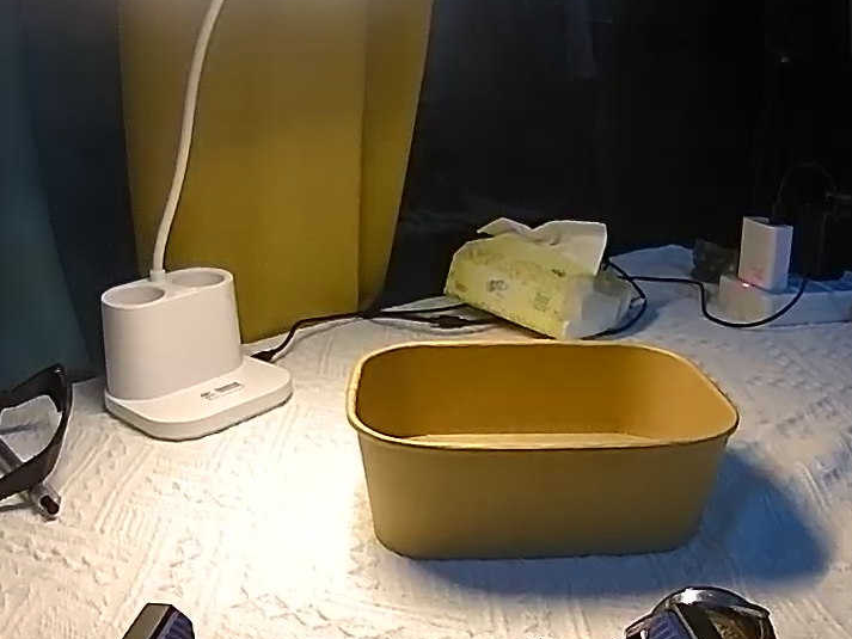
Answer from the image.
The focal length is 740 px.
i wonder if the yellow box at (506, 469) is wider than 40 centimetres nope
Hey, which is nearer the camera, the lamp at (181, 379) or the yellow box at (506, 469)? the yellow box
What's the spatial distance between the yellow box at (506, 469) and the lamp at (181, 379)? 0.241 metres
